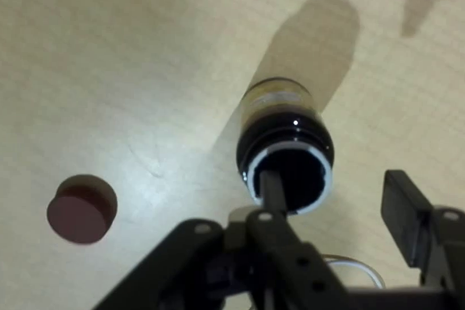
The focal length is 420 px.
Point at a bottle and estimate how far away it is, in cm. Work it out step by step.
Pixel: (284, 128)
Edge pixels: (237, 141), (334, 149)
Size in the image = sqrt((334 - 237)^2 + (149 - 141)^2) = 97 px
True size ≈ 4.3 cm
Distance = focal length * true size / size in the image = 420 * 4.3 / 97 = 18.6 cm
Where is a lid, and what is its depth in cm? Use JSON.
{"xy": [78, 216], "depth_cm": 26.0}
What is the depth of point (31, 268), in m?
0.305
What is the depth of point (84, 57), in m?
0.241
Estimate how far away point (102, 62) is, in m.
0.242
